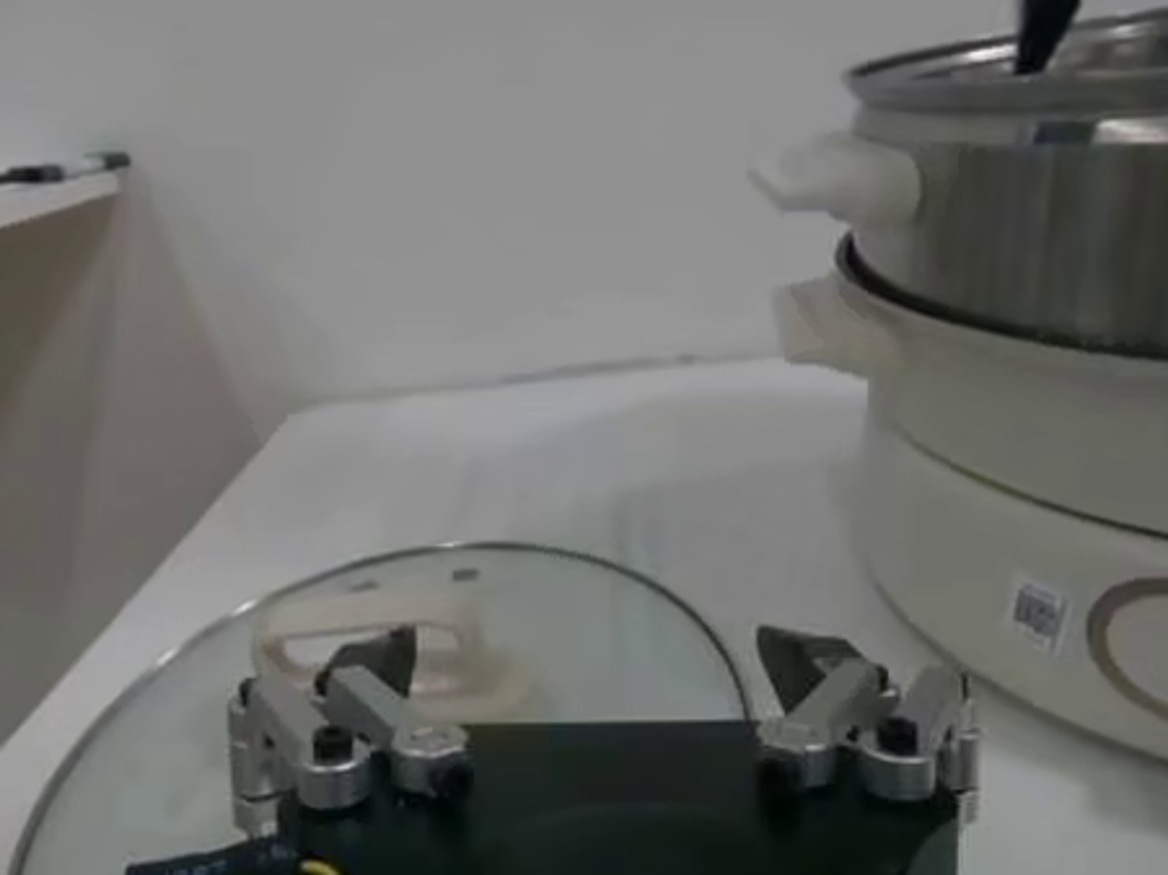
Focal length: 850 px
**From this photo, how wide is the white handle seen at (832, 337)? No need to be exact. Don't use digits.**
four centimetres

